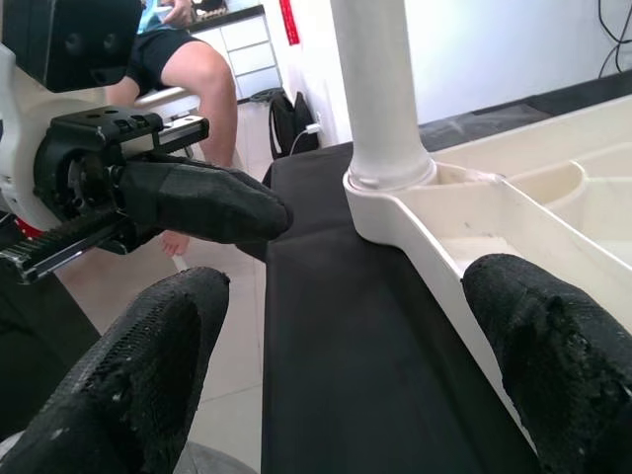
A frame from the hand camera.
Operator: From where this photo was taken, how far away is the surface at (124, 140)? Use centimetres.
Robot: 16.0cm
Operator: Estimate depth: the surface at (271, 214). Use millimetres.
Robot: 153mm
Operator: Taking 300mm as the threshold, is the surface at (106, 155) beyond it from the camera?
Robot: nope
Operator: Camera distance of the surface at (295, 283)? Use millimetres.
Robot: 310mm
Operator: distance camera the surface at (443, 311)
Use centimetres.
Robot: 24.4cm
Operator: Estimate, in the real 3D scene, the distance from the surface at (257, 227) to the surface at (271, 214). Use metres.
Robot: 0.007m
